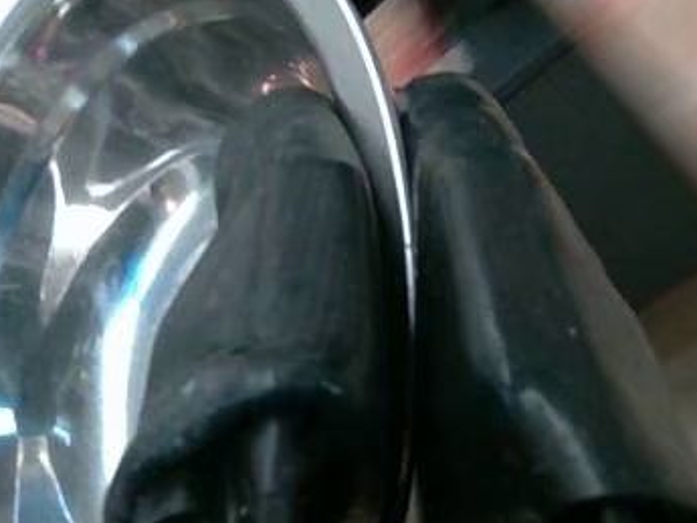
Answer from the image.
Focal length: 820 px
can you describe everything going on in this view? two dark gripper fingers are closed around the rim of a shiny metal object that looks like a bowl, with bright reflections across its surface. the background on the right is dark and blurry, with some pinkish, skin-toned shapes near the top.
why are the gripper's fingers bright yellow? they aren't yellow, they're black or very dark.
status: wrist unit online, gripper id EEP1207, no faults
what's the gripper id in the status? it's EEP1207
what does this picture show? a close-up of a dark two-fingered gripper pinching the edge of a shiny, silvery bowl-like object.
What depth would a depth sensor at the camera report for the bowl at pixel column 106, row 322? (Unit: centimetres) 17.6 centimeters.
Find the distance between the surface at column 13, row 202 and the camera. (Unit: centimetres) 17.7 centimeters.
